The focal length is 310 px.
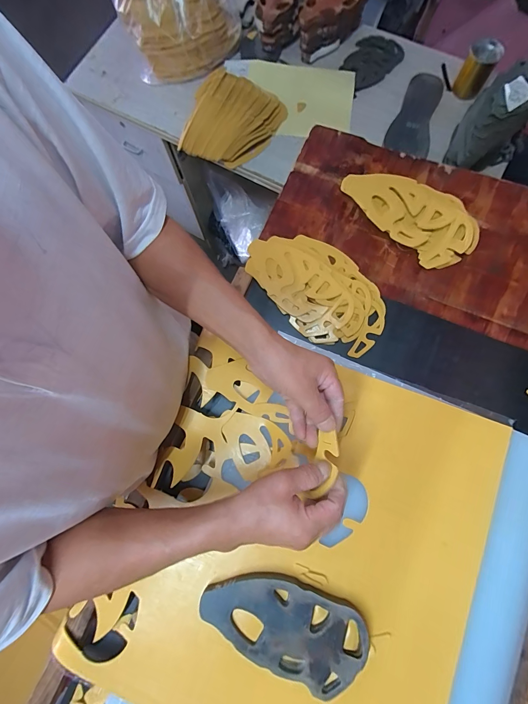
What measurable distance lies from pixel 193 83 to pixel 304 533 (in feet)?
3.715

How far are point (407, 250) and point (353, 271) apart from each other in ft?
0.374

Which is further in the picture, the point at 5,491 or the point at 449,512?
the point at 449,512

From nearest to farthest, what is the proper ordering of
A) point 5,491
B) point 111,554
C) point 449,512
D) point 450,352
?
point 5,491 < point 111,554 < point 449,512 < point 450,352

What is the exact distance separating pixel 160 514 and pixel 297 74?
1.075 m

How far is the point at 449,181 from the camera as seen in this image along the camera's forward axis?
2.013 ft

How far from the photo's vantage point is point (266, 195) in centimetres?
115.3

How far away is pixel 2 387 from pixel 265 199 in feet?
3.720

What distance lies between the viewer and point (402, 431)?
19.79 inches

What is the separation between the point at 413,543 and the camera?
46.3 cm

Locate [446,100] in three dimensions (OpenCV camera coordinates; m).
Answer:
(0.479, -0.662, 0.820)

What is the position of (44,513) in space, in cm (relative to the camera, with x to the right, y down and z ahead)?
(-18.7, 13.8, 26.7)

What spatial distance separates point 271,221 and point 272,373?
0.394m

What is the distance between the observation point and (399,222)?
22.66 inches

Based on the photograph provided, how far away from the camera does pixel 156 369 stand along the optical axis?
39.6 cm

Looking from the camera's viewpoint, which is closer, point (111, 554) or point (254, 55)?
point (111, 554)

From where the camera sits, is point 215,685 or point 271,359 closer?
point 271,359

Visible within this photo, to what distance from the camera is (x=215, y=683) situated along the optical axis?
434 mm

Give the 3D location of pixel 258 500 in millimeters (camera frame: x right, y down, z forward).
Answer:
(-6, 159, 334)

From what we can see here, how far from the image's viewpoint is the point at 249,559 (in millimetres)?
471

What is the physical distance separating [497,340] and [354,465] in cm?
33.4

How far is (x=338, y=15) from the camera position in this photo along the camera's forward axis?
31.43 inches

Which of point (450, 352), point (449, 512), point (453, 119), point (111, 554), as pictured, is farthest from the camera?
point (453, 119)
